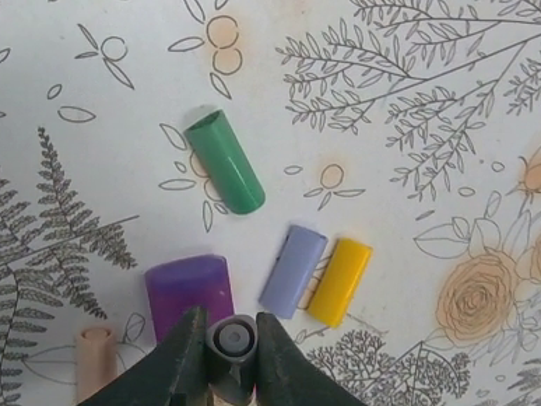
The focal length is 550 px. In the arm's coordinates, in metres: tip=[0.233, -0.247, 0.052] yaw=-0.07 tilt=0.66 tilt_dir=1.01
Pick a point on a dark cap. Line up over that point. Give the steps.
Dark cap: pixel (234, 335)
Going straight down, the gripper lands at: (206, 294)
Gap right in the image ≈ -0.008 m (as if seen from straight overhead; perspective puts the point's pixel right of the landing spot)
Gap up in the image ≈ 0.008 m (as if seen from straight overhead; perspective puts the point's pixel below the landing spot)
Image right, in the arm's axes = (cos(yaw), sin(yaw)) = (cos(-0.07), sin(-0.07)) = (0.998, -0.070)
Image up, in the arm's axes = (-sin(yaw), cos(yaw)) = (0.070, 0.998)
Move = gap right × image right + gap up × image up = -0.008 × (0.998, -0.070) + 0.008 × (0.070, 0.998) = (-0.007, 0.009) m
Target = tip + move = (0.233, -0.247) + (-0.007, 0.009) = (0.226, -0.238) m
Length of the move = √((-0.007)² + 0.009²) = 0.011 m
Lined up before moving (within 0.02 m)? 0.011 < 0.02, so yes
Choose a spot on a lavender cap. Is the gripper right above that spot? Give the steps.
Lavender cap: pixel (292, 270)
Going straight down, the gripper lands at: (206, 294)
Gap right in the image ≈ 0.032 m
Gap up in the image ≈ 0.002 m
Image right, in the arm's axes = (cos(yaw), sin(yaw)) = (cos(-0.07), sin(-0.07)) = (0.998, -0.070)
Image up, in the arm's axes = (-sin(yaw), cos(yaw)) = (0.070, 0.998)
Move = gap right × image right + gap up × image up = 0.032 × (0.998, -0.070) + 0.002 × (0.070, 0.998) = (0.032, 0.000) m
Target = tip + move = (0.233, -0.247) + (0.032, 0.000) = (0.265, -0.247) m
Length of the move = √(0.032² + 0.000²) = 0.032 m
Lined up (within 0.02 m)? 0.032 ≥ 0.02, so no
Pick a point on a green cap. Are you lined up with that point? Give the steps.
Green cap: pixel (224, 161)
Going straight down, the gripper lands at: (206, 294)
Gap right in the image ≈ 0.007 m
Gap up in the image ≈ 0.040 m
Image right, in the arm's axes = (cos(yaw), sin(yaw)) = (cos(-0.07), sin(-0.07)) = (0.998, -0.070)
Image up, in the arm's axes = (-sin(yaw), cos(yaw)) = (0.070, 0.998)
Move = gap right × image right + gap up × image up = 0.007 × (0.998, -0.070) + 0.040 × (0.070, 0.998) = (0.010, 0.039) m
Target = tip + move = (0.233, -0.247) + (0.010, 0.039) = (0.243, -0.208) m
Length of the move = √(0.010² + 0.039²) = 0.040 m
Lined up (within 0.02 m)? 0.040 ≥ 0.02, so no
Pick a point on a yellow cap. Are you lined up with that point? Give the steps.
Yellow cap: pixel (338, 280)
Going straight down, the gripper lands at: (206, 294)
Gap right in the image ≈ 0.049 m
Gap up in the image ≈ -0.003 m
Image right, in the arm's axes = (cos(yaw), sin(yaw)) = (cos(-0.07), sin(-0.07)) = (0.998, -0.070)
Image up, in the arm's axes = (-sin(yaw), cos(yaw)) = (0.070, 0.998)
Move = gap right × image right + gap up × image up = 0.049 × (0.998, -0.070) + (-0.003) × (0.070, 0.998) = (0.049, -0.006) m
Target = tip + move = (0.233, -0.247) + (0.049, -0.006) = (0.282, -0.253) m
Length of the move = √(0.049² + (-0.006)²) = 0.049 m
Lined up (within 0.02 m)? 0.049 ≥ 0.02, so no
